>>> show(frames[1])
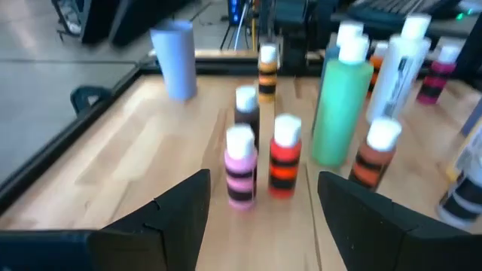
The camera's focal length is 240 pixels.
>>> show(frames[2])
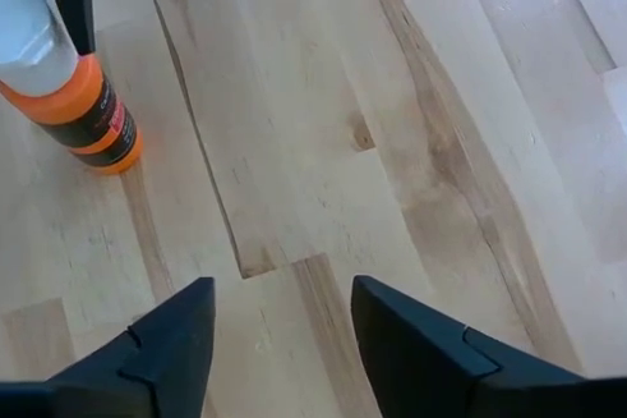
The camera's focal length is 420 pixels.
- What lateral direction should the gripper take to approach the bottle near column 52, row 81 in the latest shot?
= left
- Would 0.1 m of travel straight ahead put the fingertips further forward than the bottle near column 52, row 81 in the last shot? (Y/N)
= Y.
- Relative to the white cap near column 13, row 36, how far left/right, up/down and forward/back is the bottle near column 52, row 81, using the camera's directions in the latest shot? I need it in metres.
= 0.004 right, 0.007 down, 0.017 forward
